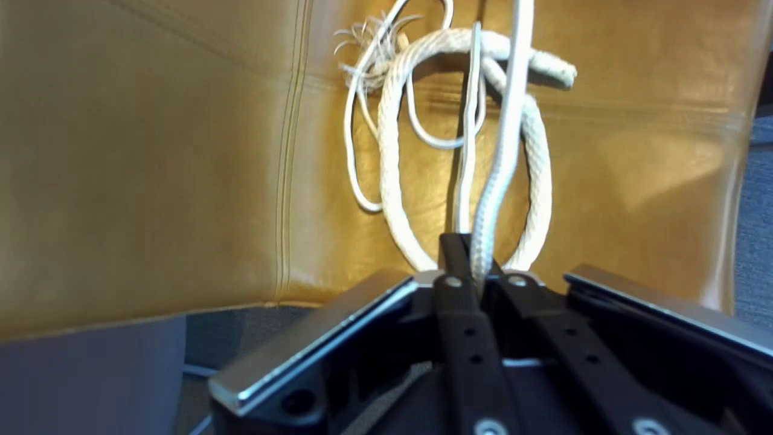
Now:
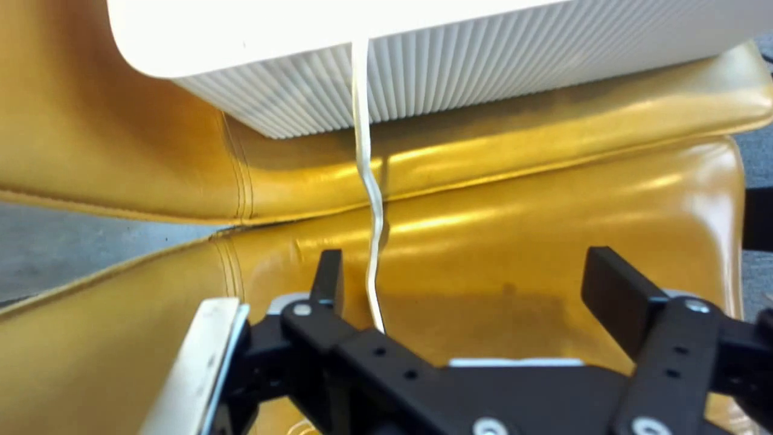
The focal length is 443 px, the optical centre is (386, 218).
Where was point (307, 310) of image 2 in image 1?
on the gripper
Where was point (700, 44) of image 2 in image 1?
out of view
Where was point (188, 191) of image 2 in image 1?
out of view
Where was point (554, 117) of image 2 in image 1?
out of view
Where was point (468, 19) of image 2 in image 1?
out of view
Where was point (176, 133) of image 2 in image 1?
out of view
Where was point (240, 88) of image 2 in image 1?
out of view
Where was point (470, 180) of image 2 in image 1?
out of view
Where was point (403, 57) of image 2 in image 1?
out of view
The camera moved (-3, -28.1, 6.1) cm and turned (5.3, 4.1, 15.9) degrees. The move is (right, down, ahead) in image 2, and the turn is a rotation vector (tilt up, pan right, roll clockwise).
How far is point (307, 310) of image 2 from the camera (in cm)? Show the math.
In image 1: it moves with the camera, so can't triangulate
Estimated depth ≈ 11.7 cm
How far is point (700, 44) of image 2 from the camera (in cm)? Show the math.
In image 1: out of view, so can't triangulate
Estimated depth ≈ 27.5 cm
